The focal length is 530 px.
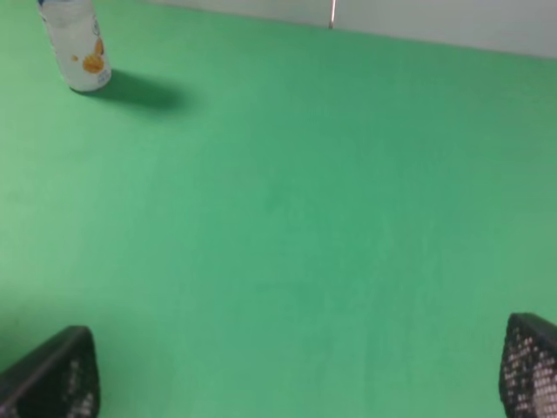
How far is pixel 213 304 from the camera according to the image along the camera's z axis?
408 millimetres

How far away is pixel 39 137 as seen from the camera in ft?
1.710

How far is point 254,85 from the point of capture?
58.2cm

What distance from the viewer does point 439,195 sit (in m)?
0.486

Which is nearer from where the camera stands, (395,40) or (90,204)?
(90,204)

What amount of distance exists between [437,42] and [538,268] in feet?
1.044

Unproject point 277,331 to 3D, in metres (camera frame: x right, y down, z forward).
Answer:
(-0.002, 0.091, 0.395)

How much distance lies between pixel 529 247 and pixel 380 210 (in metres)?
0.126

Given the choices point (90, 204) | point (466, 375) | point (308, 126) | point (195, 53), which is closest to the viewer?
point (466, 375)

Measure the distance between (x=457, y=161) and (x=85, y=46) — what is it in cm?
37.7

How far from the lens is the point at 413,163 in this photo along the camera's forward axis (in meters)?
0.511

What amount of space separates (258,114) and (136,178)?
5.71 inches

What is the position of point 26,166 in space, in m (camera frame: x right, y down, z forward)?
(-0.235, -0.040, 0.496)

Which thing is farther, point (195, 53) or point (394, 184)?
point (195, 53)

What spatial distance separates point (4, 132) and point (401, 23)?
1.466ft

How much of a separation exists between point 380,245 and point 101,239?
23.4cm

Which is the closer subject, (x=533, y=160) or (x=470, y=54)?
(x=533, y=160)

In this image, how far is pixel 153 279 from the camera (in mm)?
422

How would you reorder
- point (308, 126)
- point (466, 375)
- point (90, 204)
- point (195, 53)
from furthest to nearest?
point (195, 53), point (308, 126), point (90, 204), point (466, 375)

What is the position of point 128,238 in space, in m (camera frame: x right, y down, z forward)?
(-0.128, 0.024, 0.447)

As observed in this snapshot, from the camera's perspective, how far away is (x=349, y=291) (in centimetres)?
41.8

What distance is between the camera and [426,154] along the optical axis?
51.9cm

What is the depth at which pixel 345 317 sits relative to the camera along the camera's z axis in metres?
0.404
